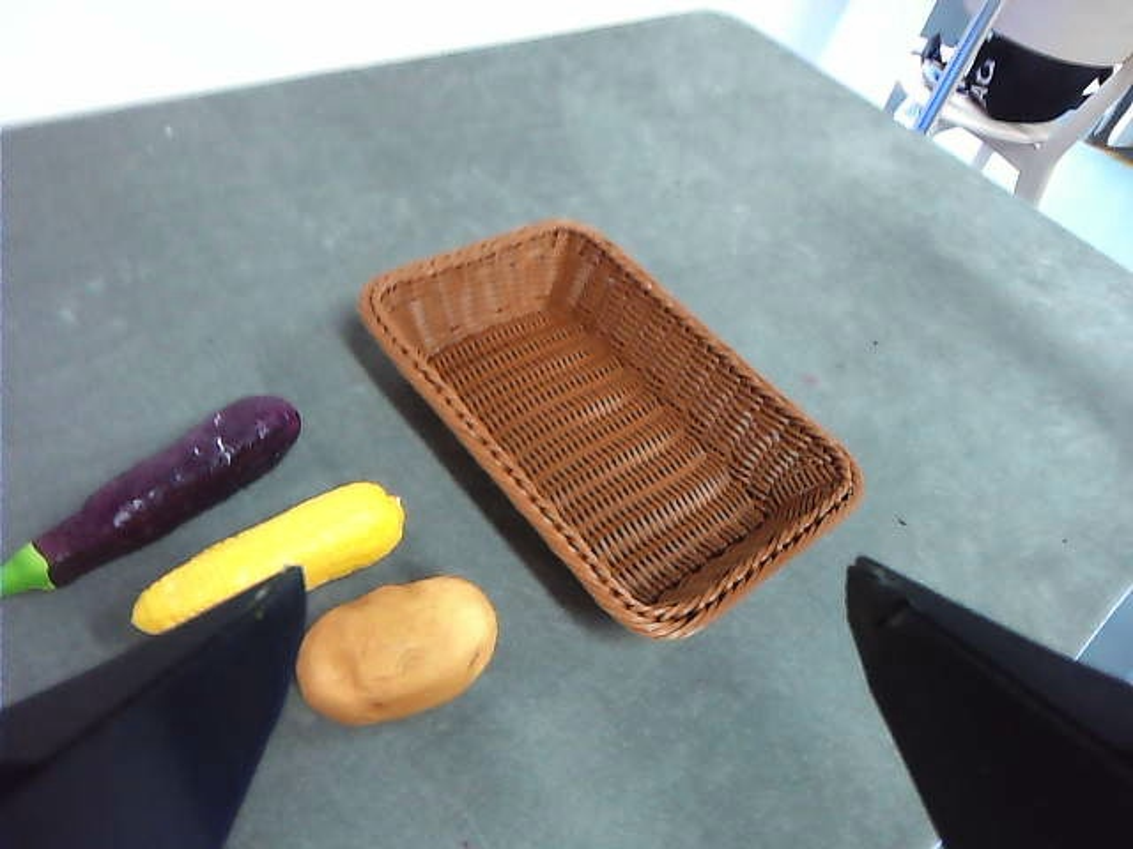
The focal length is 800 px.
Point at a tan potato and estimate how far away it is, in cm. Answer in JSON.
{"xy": [393, 650], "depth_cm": 36.2}
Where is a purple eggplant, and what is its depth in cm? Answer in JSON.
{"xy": [165, 490], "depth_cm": 42.1}
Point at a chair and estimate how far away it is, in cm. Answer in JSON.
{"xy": [1045, 163], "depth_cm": 189.6}
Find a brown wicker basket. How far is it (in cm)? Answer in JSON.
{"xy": [611, 427], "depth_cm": 54.6}
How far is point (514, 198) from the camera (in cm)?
70.0
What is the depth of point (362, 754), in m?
0.38
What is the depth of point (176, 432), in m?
0.48
